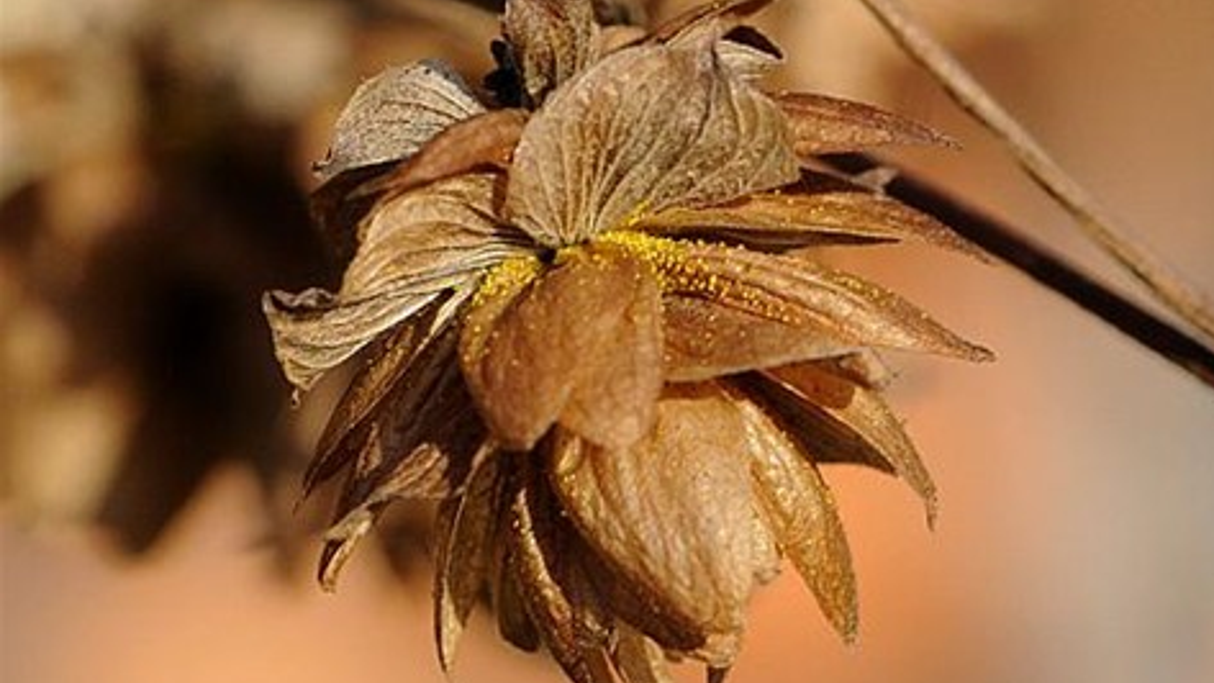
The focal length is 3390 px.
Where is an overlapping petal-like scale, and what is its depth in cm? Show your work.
Pixel: (807, 219)
Edge pixels: (637, 222), (976, 250)
Apparent span = sqrt((976 - 637)^2 + (250 - 222)^2) = 340 px
True span: about 1.5 cm
Depth = focal length * true span / apparent span = 3390 * 1.5 / 340 = 15.0 cm
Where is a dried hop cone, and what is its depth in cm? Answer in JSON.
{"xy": [607, 335], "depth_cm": 14.4}
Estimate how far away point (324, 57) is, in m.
0.225
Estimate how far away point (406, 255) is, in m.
0.148
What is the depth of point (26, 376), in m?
0.222
